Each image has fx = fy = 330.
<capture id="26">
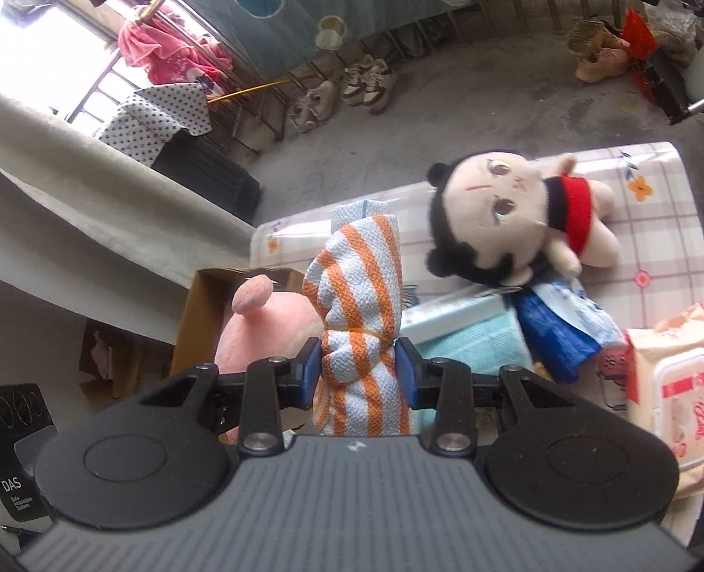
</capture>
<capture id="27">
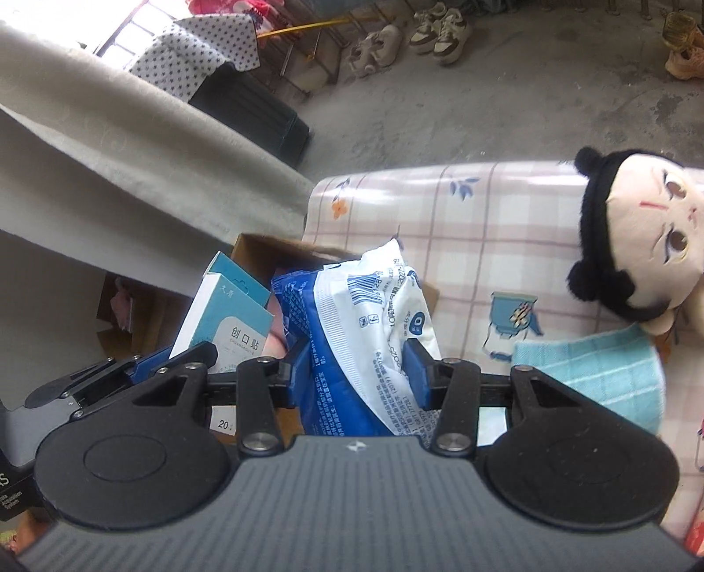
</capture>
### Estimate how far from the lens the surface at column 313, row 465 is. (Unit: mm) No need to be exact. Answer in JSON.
{"answer_mm": 55}

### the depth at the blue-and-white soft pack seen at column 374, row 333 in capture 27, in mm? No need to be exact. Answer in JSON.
{"answer_mm": 140}

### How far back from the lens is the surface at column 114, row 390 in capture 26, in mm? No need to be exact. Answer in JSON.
{"answer_mm": 1007}

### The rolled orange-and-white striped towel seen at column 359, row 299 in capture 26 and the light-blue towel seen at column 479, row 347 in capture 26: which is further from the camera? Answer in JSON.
{"answer": "light-blue towel"}

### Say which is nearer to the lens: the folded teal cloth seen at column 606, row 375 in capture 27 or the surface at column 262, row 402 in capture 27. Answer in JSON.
{"answer": "surface at column 262, row 402 in capture 27"}

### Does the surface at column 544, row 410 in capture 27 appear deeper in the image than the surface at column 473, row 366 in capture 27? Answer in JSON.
{"answer": false}

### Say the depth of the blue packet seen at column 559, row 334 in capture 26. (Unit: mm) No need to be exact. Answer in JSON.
{"answer_mm": 275}

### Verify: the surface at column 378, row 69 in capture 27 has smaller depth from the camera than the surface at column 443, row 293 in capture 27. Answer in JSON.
{"answer": false}

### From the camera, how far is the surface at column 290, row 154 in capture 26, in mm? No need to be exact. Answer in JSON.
{"answer_mm": 1535}

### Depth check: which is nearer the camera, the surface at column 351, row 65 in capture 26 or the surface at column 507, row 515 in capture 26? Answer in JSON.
{"answer": "surface at column 507, row 515 in capture 26"}

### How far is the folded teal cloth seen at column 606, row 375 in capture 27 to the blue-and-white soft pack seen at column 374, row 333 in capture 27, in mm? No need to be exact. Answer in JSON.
{"answer_mm": 230}

